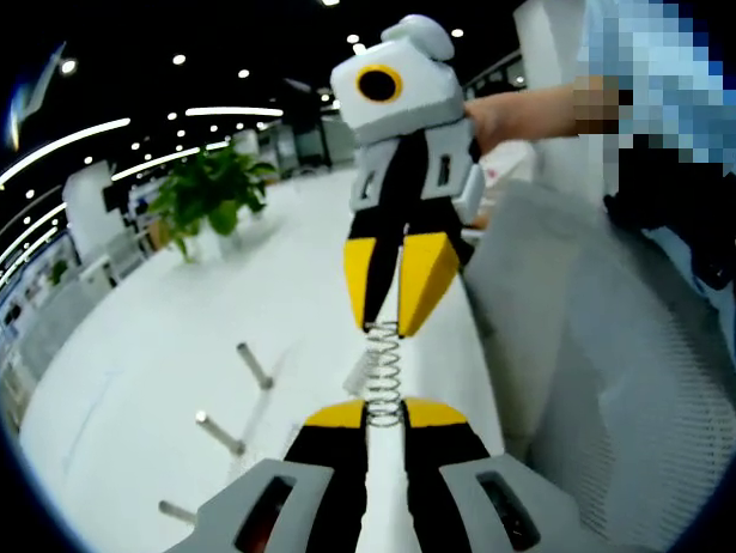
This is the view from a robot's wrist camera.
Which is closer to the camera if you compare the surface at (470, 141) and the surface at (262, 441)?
The surface at (470, 141)
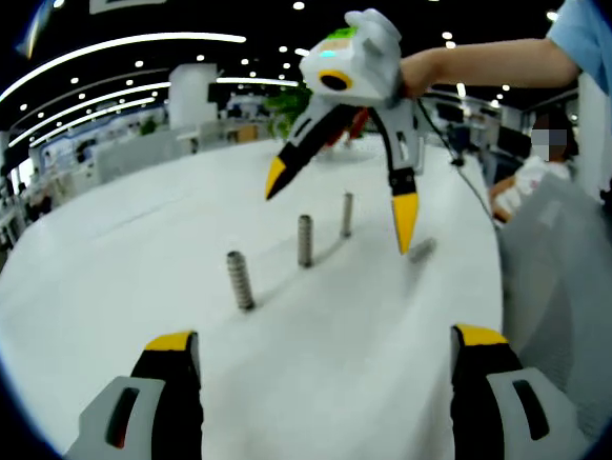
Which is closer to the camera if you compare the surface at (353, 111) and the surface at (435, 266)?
The surface at (353, 111)
